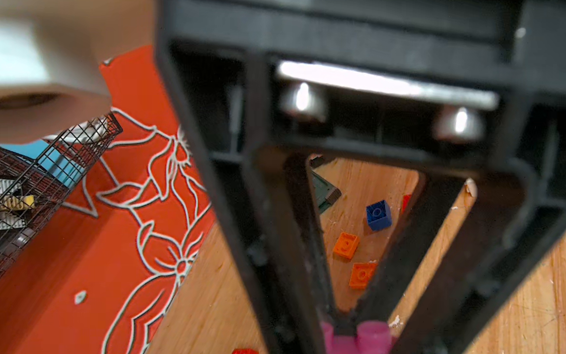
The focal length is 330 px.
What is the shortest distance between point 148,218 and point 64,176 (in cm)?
23.6

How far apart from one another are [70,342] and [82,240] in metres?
0.15

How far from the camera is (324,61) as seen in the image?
4.3cm

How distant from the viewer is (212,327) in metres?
0.57

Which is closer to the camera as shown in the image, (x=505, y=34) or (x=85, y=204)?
(x=505, y=34)

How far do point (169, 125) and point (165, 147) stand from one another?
4.7 centimetres

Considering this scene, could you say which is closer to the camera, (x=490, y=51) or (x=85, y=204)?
(x=490, y=51)

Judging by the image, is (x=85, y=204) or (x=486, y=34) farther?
(x=85, y=204)

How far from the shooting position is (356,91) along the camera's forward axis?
4.3 cm

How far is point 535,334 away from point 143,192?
0.69m

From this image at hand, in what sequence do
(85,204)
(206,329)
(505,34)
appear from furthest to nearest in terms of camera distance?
(85,204)
(206,329)
(505,34)

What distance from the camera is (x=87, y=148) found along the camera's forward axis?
20.63 inches

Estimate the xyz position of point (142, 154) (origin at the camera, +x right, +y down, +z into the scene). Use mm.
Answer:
(-273, -41, 731)

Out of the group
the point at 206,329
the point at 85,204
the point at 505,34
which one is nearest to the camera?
the point at 505,34

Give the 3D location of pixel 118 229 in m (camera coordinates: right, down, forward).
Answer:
(-0.299, 0.094, 0.681)

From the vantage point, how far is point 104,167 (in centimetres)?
67.9

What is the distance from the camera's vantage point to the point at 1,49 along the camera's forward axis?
0.267ft

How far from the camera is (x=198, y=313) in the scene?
24.31 inches

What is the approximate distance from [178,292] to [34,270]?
222mm

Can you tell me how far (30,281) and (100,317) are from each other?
11.9 cm

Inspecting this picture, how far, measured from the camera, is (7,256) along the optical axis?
456 millimetres

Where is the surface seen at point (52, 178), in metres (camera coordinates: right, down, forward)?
(-0.292, 0.004, 0.492)

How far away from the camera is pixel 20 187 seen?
0.48 meters
